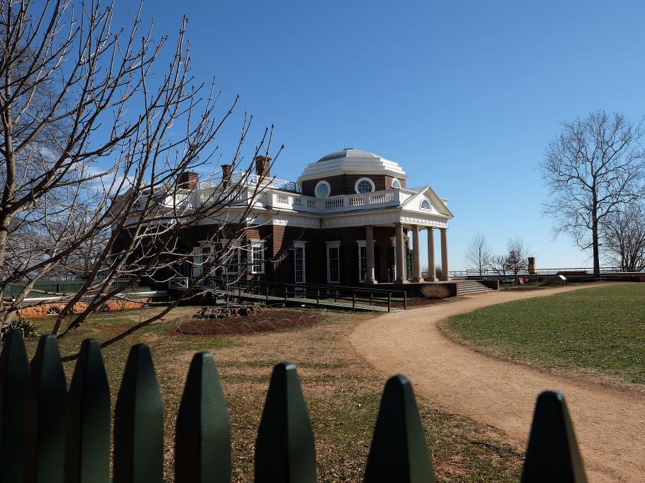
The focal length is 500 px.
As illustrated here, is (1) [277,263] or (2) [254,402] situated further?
(2) [254,402]

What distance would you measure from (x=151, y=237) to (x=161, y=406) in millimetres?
2414

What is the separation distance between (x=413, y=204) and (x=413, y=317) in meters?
13.1

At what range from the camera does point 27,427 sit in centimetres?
200

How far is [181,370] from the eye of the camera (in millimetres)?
9604

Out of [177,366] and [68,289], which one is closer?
[177,366]

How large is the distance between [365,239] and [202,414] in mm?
31196

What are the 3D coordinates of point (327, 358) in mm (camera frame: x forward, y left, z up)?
(10728, -111, -2539)

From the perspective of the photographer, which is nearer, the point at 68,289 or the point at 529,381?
the point at 529,381

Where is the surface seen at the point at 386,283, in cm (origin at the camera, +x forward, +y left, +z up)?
(3010, -389, -254)

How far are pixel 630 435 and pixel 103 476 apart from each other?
607 cm

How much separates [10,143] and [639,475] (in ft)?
20.2

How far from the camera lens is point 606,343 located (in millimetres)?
11178

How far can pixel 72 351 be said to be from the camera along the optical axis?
11.6 metres

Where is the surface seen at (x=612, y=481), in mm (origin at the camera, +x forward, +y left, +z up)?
(4544, -2699, -2236)

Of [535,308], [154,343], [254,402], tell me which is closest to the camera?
[254,402]

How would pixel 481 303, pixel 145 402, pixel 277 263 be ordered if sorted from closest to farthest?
pixel 145 402 → pixel 277 263 → pixel 481 303

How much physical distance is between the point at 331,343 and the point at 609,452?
27.0ft

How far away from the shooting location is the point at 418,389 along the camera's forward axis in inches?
324

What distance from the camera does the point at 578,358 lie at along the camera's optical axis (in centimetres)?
989

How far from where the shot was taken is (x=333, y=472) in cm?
482

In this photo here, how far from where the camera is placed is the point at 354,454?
5.22 metres

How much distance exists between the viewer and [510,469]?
15.7 ft
